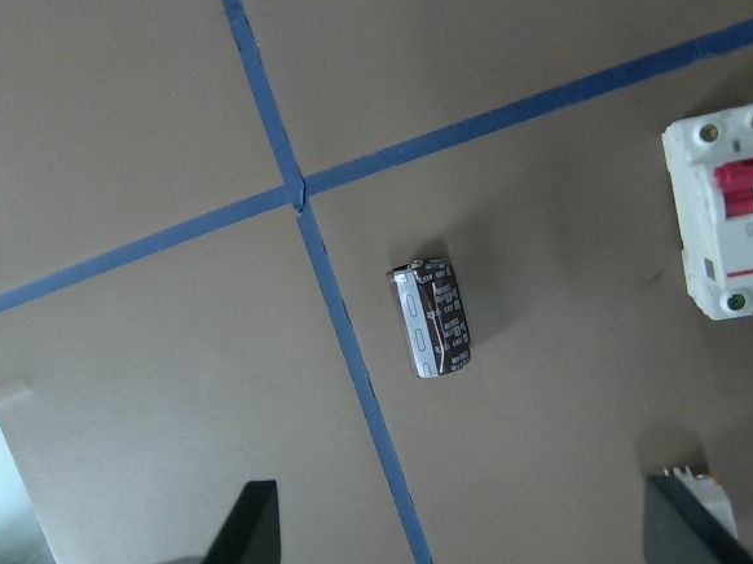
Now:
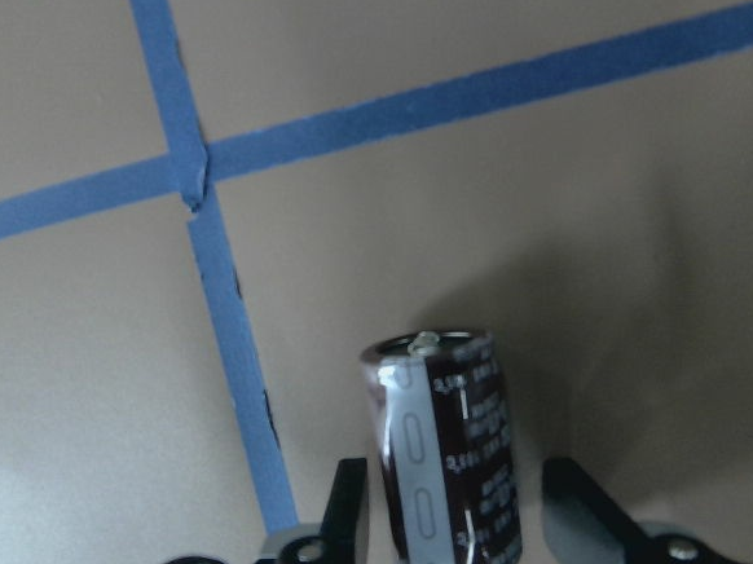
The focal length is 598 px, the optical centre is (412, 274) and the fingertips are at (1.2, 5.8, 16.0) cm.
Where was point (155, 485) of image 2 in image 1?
[290, 354]
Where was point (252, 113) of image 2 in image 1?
[323, 160]
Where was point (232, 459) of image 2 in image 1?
[327, 335]
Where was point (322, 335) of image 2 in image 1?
[368, 267]
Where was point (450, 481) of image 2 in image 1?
[429, 323]
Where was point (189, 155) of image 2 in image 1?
[294, 184]
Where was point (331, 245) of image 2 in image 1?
[369, 222]
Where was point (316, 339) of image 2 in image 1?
[365, 270]
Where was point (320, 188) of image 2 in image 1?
[360, 195]
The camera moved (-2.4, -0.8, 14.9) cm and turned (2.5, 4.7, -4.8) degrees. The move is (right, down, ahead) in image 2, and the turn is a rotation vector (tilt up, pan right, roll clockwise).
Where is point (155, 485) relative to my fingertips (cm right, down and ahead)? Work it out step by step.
Match in image 1: (290, 354)
Lens distortion: small
With the camera's turn undone = (290, 354) rotated by (-2.5, -4.7, 4.8) degrees = (229, 370)
Parallax in y = 370 - 485 = -115 px
Pixels from centre = 370 - 274 = 96 px
Depth = (focal length · move down - pixels from centre · move ahead) / parallax = (598 · (-0.8) - 96 · 14.9) / (-115) = (-478.4 - 1430.4) / (-115) = -1908.8 / (-115) = 16.6 cm
Right of the camera = (x - centre x) · depth / focal length = (155 - 412) · 16.6 / 598 = -7.1 cm
Down from the camera = (y - centre y) · depth / focal length = (485 - 274) · 16.6 / 598 = 5.9 cm
Offset = (right, down, depth) - fingertips = (-7.1, 5.9, 16.6) - (1.2, 5.8, 16.0) = (-8.3, 0.1, 0.6) cm
Between the fingers? no
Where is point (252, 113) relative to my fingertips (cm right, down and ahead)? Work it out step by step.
Match in image 1: (323, 160)
Lens distortion: small
With the camera's turn undone = (323, 160) rotated by (-2.5, -4.7, 4.8) degrees = (282, 176)
Parallax in y = 176 - 113 = 63 px
Pixels from centre = 176 - 274 = -98 px
Depth = (focal length · move down - pixels from centre · move ahead) / parallax = (598 · (-0.8) - (-98) · 14.9) / 63 = (-478.4 - (-1460.2)) / 63 = 981.8 / 63 = 15.6 cm
Right of the camera = (x - centre x) · depth / focal length = (252 - 412) · 15.6 / 598 = -4.2 cm
Down from the camera = (y - centre y) · depth / focal length = (113 - 274) · 15.6 / 598 = -4.2 cm
Offset = (right, down, depth) - fingertips = (-4.2, -4.2, 15.6) - (1.2, 5.8, 16.0) = (-5.4, -10.0, -0.4) cm
Between the fingers? no
